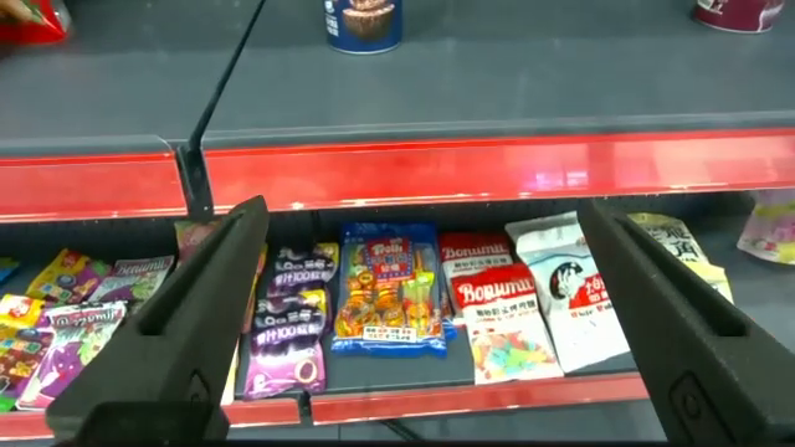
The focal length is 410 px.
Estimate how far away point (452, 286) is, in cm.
61.3
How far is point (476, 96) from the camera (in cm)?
27.8
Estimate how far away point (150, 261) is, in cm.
69.5
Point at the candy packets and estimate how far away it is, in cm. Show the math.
Position in the image: (398, 292)
Opposite edges: (342, 289), (439, 289)
Apparent size = 439 - 342 = 97 px
True size ~ 14.6 cm
Distance = focal length * true size / apparent size = 410 * 14.6 / 97 = 61.7 cm
